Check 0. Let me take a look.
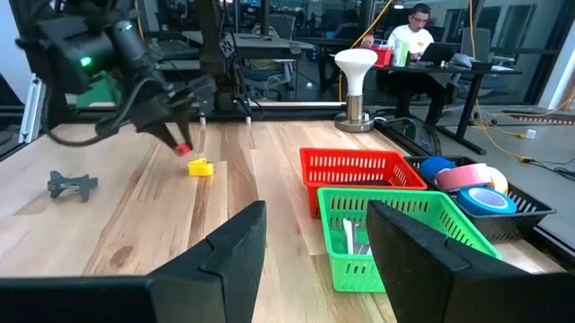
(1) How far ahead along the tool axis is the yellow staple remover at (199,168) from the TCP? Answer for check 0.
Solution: 33.9 cm
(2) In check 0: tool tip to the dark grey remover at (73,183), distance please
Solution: 41.8 cm
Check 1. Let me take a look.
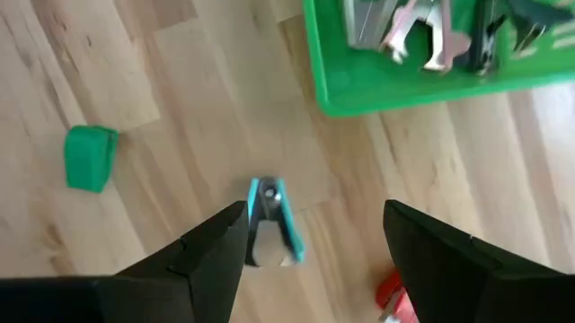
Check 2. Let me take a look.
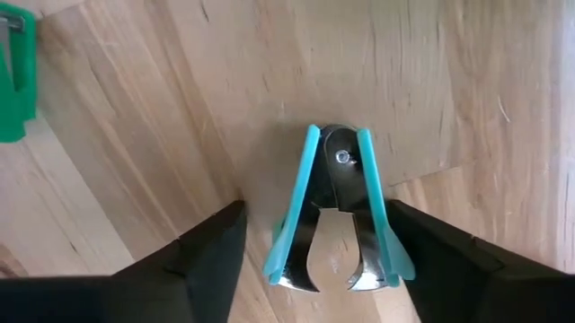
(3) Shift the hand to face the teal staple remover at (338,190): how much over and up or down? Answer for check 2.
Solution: 0.4 cm to the right / 1.5 cm up
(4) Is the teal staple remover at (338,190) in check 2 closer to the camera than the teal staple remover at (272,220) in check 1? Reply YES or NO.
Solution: YES
